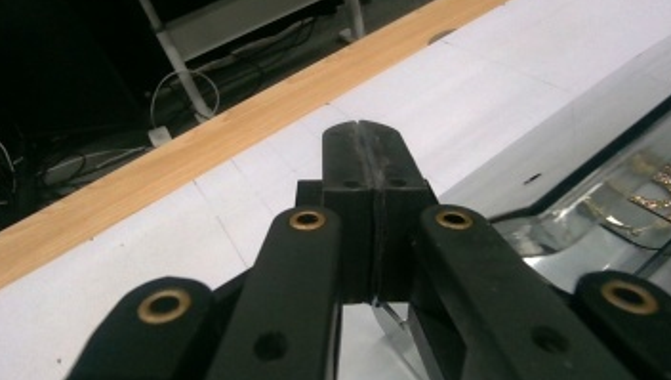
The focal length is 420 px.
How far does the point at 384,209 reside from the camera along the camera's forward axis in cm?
8.8

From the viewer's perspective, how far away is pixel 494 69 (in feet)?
1.04

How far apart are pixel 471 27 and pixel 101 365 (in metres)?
0.39

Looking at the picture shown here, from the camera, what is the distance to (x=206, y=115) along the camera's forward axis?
1585 millimetres

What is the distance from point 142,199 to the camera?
333 mm

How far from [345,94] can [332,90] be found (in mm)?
47

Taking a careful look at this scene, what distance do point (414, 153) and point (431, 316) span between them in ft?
0.66

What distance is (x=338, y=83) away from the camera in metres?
0.39

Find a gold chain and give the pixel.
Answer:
(662,186)

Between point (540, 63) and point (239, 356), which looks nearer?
point (239, 356)

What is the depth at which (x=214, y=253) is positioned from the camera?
253 mm

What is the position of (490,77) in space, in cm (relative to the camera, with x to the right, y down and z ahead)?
(11.8, -8.6, 31.3)

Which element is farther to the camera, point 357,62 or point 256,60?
point 256,60

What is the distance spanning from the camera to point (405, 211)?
89 mm

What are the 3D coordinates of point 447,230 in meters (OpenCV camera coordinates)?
(0.021, 0.007, 0.077)

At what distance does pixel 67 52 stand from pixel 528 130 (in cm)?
148.0

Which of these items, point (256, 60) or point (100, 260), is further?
point (256, 60)

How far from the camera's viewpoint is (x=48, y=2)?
3.904 feet
